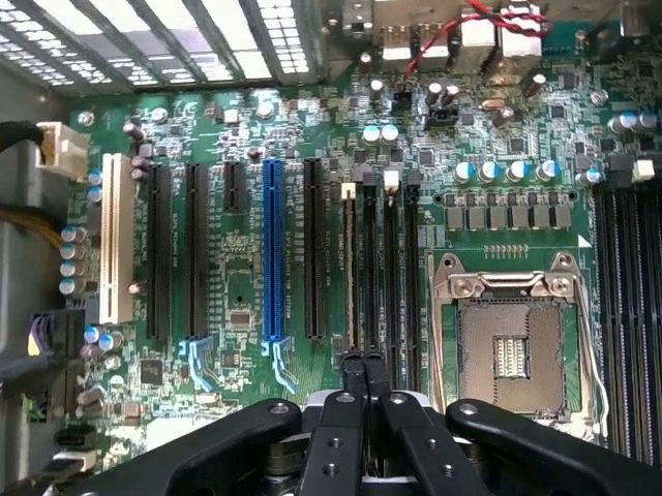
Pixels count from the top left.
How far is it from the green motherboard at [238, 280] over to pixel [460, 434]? Roughly 141 mm in a straight line.
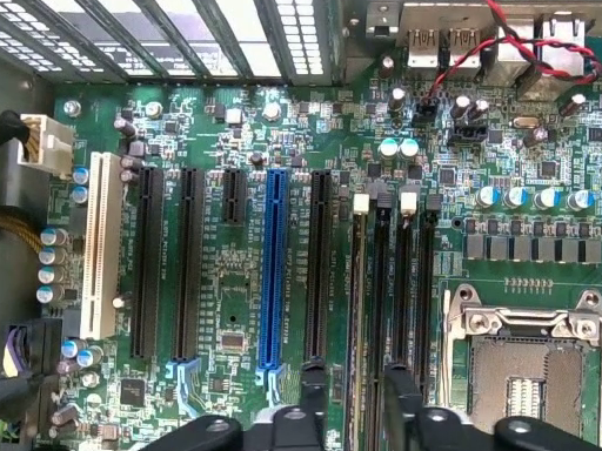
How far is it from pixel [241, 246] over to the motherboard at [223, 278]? Roughly 18 mm in a straight line.
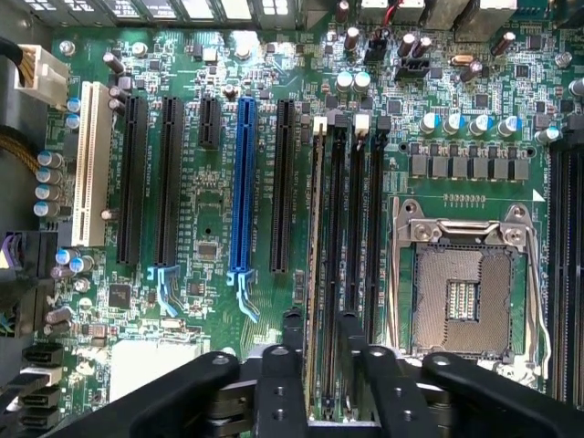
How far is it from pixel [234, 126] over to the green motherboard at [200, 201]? Roughly 45 mm in a straight line.
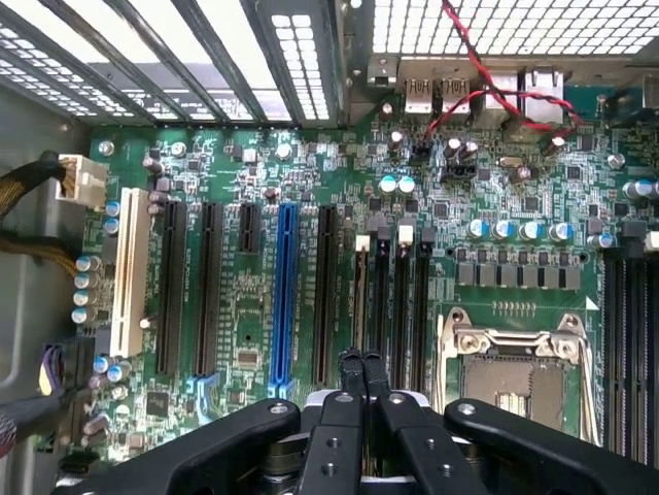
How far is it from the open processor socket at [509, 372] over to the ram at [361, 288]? Roughly 84 mm in a straight line.
